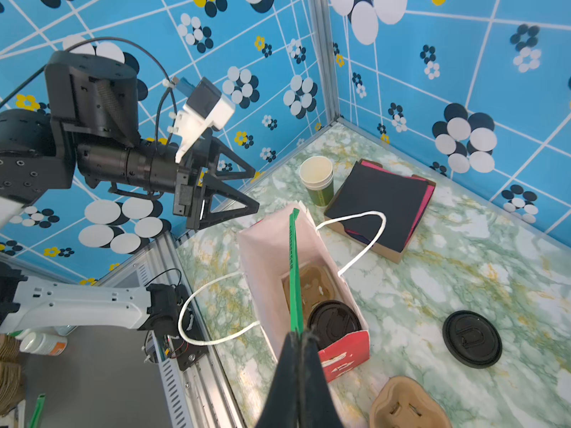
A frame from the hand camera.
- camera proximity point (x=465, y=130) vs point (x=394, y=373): point (x=394, y=373)
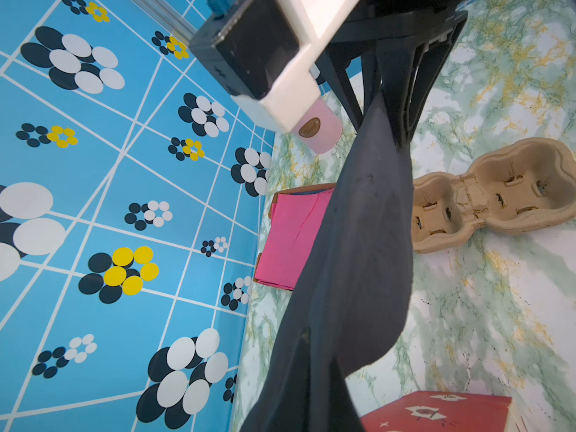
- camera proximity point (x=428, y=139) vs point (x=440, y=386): point (x=440, y=386)
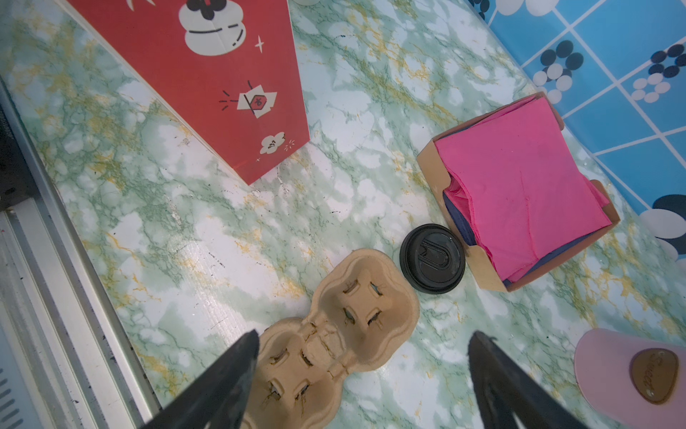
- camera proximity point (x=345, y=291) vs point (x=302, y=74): point (x=345, y=291)
